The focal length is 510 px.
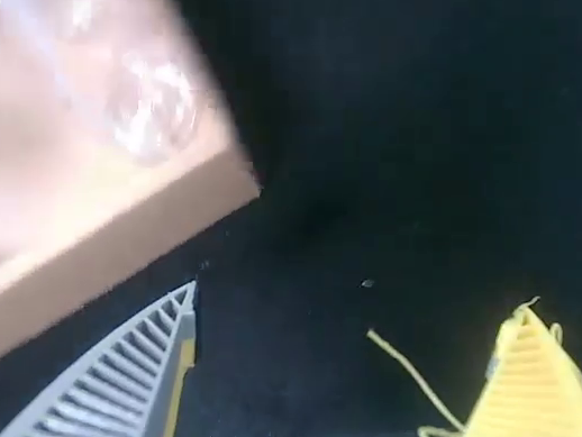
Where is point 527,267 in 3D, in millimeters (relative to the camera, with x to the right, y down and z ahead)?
(82, 17, 183)

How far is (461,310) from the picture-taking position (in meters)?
0.18

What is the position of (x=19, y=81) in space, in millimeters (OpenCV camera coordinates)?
(-133, -67, 244)

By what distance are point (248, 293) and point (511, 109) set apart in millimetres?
122

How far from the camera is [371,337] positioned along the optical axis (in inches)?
7.32

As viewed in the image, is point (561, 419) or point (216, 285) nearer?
point (561, 419)

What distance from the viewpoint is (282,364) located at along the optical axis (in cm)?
18.9

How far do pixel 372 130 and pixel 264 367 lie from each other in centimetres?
10.2

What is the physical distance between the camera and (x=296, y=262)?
199 millimetres

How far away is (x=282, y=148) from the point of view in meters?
0.21

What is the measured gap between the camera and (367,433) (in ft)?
0.58

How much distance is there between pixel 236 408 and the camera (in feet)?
0.61

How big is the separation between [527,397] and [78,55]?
9.04 inches

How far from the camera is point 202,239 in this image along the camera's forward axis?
208 millimetres

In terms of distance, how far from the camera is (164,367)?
99 millimetres

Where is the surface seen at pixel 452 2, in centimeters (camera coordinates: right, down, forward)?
(6.6, -8.9, 21.9)

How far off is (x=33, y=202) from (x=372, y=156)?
0.498 feet

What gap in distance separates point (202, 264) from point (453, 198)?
0.329 ft

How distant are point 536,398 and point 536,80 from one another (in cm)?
14.5

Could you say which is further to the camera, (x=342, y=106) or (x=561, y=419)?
(x=342, y=106)
